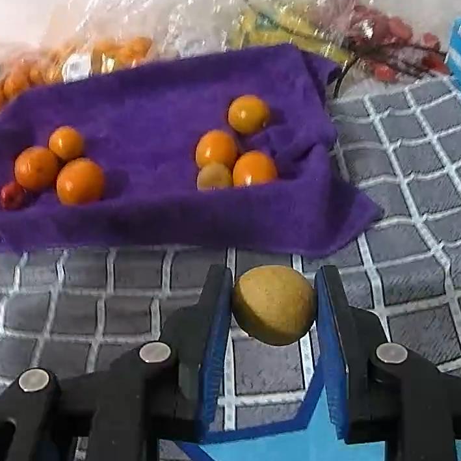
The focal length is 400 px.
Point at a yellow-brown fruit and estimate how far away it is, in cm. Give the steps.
Location: (274, 304)
Opposite edges: (274, 264), (274, 346)
Size in pixels = 346 - 264 = 82 px
True size ~ 2.4 cm
Depth = focal length * true size / size in pixels = 400 * 2.4 / 82 = 11.7 cm
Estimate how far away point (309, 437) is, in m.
0.17
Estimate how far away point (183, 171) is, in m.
0.32
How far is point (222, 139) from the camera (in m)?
0.30
